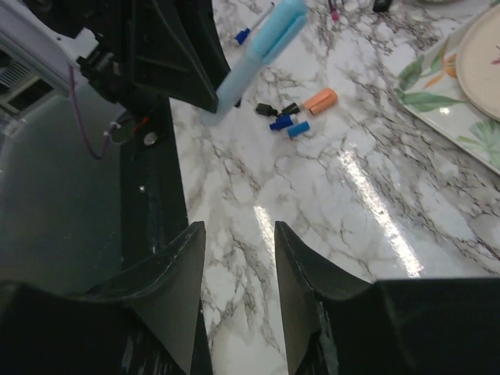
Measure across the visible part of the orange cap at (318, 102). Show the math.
Real size ≈ 4.1 cm
Endpoints: (308, 110), (334, 92)
Apparent size = sqrt((334 - 308)^2 + (110 - 92)^2) = 32 px
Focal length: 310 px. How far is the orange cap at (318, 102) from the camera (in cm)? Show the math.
Distance from the camera = focal length * real size / apparent size = 310 * 4.1 / 32 = 39.7 cm
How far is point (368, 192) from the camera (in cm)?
34.8
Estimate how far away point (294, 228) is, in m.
0.368
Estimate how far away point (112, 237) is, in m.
0.493
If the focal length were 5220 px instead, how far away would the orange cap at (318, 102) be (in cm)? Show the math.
Distance from the camera = focal length * real size / apparent size = 5220 * 4.1 / 32 = 668.8 cm
